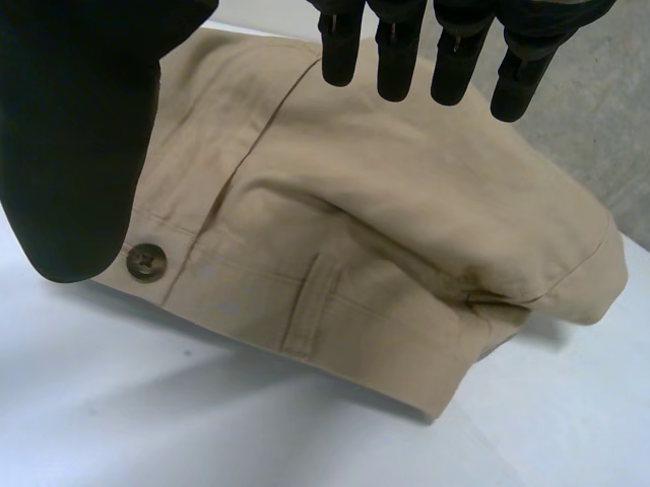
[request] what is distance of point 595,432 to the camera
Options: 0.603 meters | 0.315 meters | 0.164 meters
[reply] 0.315 meters
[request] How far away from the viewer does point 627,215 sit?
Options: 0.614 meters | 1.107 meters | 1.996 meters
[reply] 0.614 meters
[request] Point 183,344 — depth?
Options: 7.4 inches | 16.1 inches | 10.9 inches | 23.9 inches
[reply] 10.9 inches
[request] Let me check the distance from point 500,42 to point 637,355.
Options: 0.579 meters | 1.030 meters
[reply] 0.579 meters
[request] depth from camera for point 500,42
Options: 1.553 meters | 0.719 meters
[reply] 0.719 meters
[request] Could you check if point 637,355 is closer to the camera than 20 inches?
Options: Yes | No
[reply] Yes
